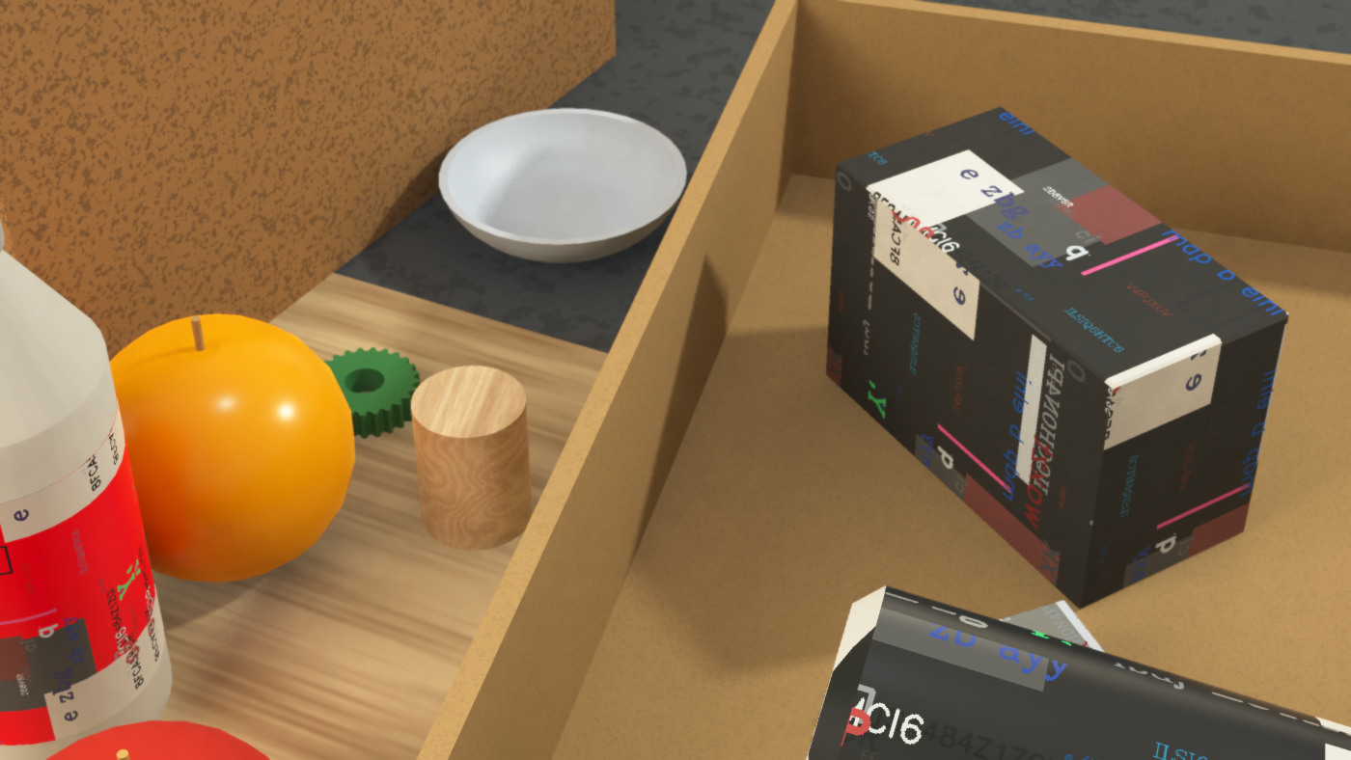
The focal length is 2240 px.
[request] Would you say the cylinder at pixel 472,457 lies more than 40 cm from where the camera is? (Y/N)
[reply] Y
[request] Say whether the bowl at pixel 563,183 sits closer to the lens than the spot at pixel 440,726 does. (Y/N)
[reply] N
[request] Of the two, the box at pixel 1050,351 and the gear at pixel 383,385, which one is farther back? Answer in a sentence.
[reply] The gear is deeper.
